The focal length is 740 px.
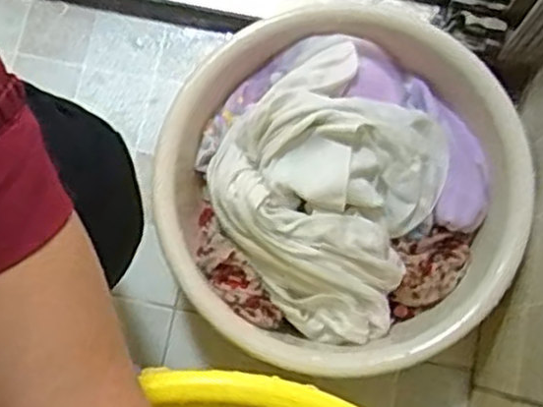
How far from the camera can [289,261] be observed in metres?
0.610

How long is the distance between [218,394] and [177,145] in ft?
1.062

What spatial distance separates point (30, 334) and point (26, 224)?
0.042m

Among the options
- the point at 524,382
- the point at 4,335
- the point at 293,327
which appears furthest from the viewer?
the point at 293,327

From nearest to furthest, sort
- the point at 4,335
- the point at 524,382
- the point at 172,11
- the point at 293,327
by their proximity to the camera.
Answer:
the point at 4,335
the point at 524,382
the point at 293,327
the point at 172,11

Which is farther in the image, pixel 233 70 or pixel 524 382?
pixel 233 70

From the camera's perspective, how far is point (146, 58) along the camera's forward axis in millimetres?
789

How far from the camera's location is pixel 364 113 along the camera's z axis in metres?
0.609

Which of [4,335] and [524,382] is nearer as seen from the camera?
[4,335]

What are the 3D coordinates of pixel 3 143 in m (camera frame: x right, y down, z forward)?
(-0.097, -0.022, 0.267)

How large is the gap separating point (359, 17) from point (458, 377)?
351 millimetres

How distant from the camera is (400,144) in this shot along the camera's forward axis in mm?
625

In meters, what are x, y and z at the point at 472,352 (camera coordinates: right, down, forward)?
(0.191, 0.142, 0.699)

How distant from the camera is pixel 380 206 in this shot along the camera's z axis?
0.627 m

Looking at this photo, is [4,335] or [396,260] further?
[396,260]

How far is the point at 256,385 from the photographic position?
39.4 cm

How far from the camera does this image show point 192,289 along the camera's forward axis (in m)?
0.611

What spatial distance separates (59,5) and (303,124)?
342 millimetres

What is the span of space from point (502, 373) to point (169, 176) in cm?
33.4

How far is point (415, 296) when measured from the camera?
25.95 inches

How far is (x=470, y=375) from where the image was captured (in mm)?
706

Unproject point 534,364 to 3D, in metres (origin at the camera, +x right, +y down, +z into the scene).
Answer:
(0.199, 0.122, 0.557)

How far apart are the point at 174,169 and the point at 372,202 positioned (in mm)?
183
